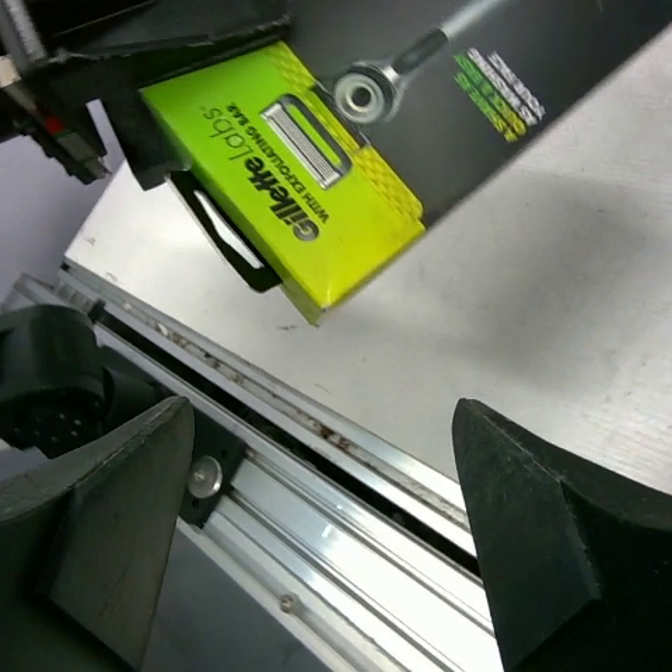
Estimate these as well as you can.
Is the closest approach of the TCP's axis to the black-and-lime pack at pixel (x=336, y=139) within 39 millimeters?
yes
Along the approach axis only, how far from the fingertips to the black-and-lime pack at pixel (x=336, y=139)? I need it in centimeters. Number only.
8.7
